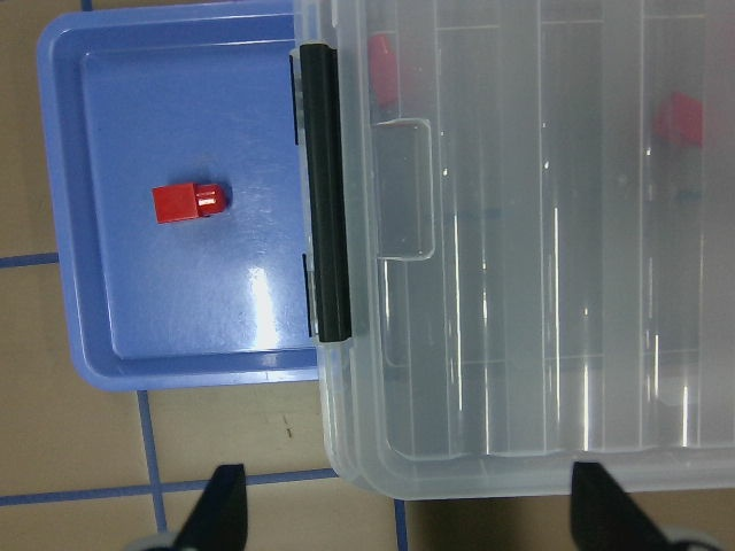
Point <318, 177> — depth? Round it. roughly 32 cm
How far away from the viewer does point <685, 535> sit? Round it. roughly 52 cm
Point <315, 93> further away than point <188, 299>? nope
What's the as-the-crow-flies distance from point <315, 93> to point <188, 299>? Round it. roughly 27 cm
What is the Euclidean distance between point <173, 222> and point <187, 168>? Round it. roughly 5 cm
